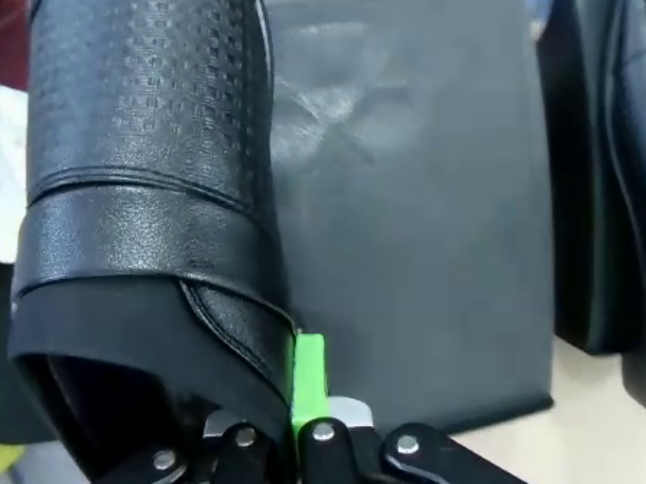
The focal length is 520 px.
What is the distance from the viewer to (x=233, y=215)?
0.384ft

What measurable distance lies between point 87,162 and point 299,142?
12.9 centimetres

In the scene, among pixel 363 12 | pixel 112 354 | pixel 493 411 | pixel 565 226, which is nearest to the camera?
pixel 112 354

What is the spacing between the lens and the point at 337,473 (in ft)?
0.312

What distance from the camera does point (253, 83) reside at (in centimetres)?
13.1

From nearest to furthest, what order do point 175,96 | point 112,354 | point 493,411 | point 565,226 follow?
point 112,354, point 175,96, point 493,411, point 565,226

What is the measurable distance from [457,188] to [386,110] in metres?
0.050

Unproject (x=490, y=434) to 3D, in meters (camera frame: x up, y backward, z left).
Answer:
(-0.130, -0.329, -0.115)

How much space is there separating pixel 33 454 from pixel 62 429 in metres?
1.292

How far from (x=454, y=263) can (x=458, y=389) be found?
66mm

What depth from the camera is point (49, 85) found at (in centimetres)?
11.5

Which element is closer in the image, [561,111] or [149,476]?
[149,476]

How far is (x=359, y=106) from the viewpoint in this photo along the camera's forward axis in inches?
8.94

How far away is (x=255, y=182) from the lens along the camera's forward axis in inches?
4.94

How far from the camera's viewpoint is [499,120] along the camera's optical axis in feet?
0.783

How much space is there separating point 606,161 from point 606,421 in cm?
20.6

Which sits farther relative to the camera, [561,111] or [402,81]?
[561,111]

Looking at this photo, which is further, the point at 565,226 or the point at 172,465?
the point at 565,226

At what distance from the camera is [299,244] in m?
0.234

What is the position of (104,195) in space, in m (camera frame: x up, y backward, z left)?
(0.010, -0.105, 0.046)

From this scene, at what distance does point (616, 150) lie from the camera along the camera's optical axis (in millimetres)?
243

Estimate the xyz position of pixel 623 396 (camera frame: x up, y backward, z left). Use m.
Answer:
(-0.117, -0.341, -0.229)

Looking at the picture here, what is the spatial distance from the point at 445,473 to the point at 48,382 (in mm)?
94
